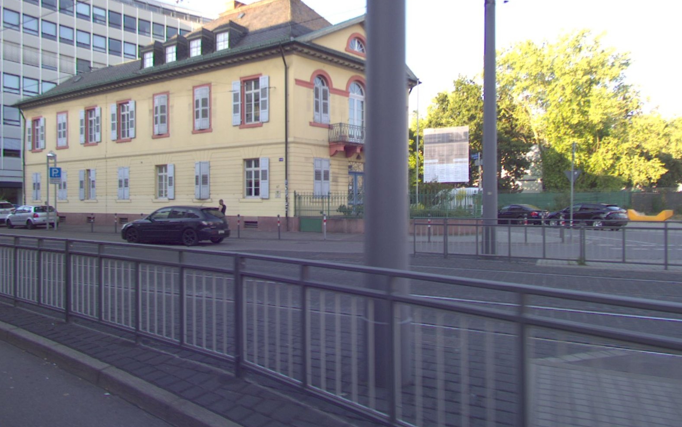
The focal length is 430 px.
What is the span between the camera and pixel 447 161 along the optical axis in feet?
161

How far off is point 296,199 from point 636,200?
34.7 metres

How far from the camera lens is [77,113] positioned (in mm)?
29427

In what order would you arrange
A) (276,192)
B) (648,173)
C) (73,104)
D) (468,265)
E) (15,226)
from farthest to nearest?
(648,173) → (73,104) → (15,226) → (276,192) → (468,265)

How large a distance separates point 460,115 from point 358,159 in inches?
1307

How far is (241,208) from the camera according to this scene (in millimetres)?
22541

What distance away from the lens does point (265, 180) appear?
21.6m

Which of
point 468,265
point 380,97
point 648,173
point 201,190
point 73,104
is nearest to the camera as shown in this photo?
point 380,97

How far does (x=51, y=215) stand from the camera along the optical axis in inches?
1031

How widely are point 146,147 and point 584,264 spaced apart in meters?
24.3

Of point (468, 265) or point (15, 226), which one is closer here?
point (468, 265)

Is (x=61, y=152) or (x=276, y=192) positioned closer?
(x=276, y=192)

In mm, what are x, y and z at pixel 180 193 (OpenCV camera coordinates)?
(-9334, -1110, 24689)

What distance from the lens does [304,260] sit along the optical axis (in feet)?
35.1

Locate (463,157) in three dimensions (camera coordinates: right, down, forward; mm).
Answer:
(13376, -5970, 48401)

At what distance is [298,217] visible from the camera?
2112 centimetres

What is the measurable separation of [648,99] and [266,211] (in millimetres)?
50763

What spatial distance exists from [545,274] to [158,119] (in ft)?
76.7

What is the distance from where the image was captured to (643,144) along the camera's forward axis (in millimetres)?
51995

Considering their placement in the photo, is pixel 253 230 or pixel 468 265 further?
pixel 253 230

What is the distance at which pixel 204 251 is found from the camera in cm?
1278

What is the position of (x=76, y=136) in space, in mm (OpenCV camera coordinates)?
(-18573, -5261, 29416)

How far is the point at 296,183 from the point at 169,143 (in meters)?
9.18
